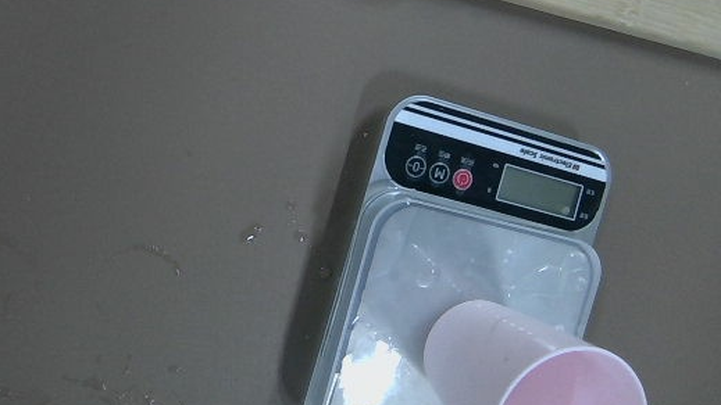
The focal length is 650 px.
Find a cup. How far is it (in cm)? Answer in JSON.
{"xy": [516, 379], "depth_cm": 25.6}
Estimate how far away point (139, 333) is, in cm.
34.6
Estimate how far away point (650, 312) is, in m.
0.42
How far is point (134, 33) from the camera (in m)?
0.33
